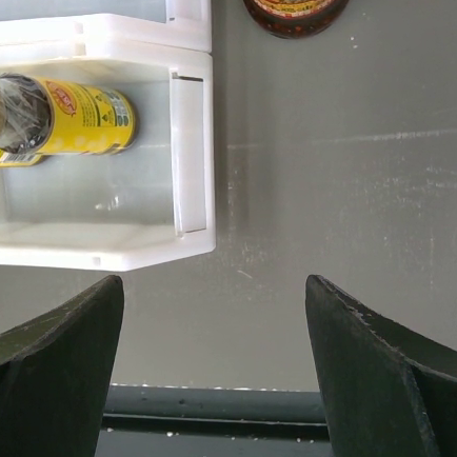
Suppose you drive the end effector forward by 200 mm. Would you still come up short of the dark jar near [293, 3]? nope
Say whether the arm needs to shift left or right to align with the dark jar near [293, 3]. right
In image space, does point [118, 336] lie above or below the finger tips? below
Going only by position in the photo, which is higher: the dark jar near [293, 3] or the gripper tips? the dark jar near [293, 3]
